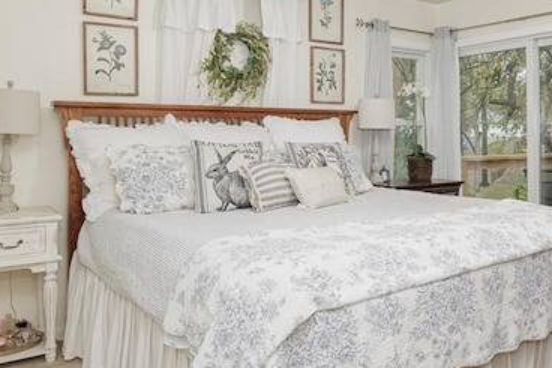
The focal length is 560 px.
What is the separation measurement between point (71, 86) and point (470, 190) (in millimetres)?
3480

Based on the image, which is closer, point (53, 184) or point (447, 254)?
point (447, 254)

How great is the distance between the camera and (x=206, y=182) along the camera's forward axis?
2970 mm

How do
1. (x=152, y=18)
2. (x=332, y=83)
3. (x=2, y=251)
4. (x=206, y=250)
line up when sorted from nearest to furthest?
(x=206, y=250), (x=2, y=251), (x=152, y=18), (x=332, y=83)

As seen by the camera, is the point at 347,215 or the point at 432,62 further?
the point at 432,62

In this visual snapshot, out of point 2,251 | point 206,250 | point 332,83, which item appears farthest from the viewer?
point 332,83

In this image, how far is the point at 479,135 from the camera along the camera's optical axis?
496cm

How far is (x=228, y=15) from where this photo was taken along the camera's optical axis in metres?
3.91

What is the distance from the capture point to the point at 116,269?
8.59 ft

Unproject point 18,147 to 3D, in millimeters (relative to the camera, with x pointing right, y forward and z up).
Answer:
(-1492, 3467, 216)

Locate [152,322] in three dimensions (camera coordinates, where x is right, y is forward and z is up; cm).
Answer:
(-49, 234, -55)

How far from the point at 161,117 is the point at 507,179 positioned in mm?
2996

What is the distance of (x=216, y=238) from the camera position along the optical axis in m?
2.14

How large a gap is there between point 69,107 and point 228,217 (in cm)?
136

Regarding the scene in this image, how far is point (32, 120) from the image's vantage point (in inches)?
125

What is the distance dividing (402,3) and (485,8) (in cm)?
75

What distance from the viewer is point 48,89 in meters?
3.53

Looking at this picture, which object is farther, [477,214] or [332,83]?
[332,83]

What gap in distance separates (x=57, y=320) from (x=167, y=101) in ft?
4.97

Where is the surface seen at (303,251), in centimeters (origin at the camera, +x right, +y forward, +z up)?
(10, 185, -22)

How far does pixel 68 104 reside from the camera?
3.43m

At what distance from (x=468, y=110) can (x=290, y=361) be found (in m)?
4.03

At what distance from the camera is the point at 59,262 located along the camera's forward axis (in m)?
3.39
